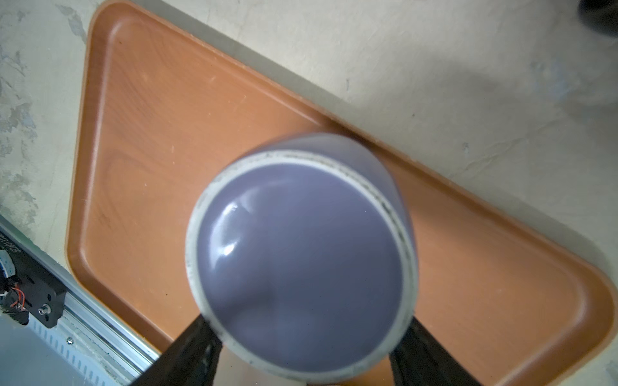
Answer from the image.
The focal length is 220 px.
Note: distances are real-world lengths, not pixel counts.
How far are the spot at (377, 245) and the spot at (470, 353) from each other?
About 0.153 metres, straight-line.
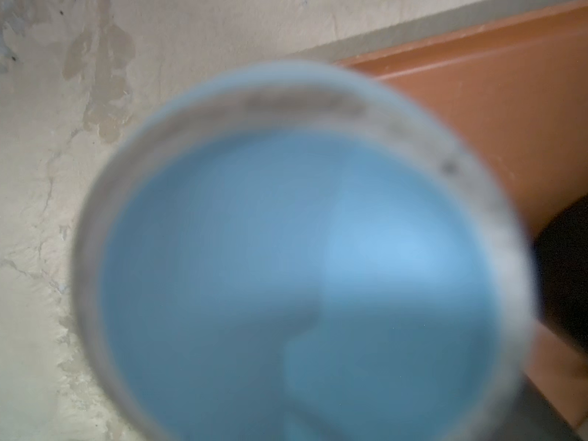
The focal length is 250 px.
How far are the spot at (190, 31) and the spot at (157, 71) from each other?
About 0.026 metres, straight-line.
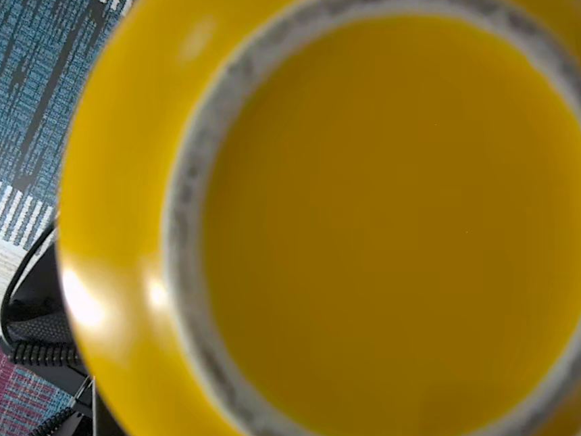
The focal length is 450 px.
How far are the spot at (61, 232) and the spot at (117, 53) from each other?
About 0.025 metres, straight-line.
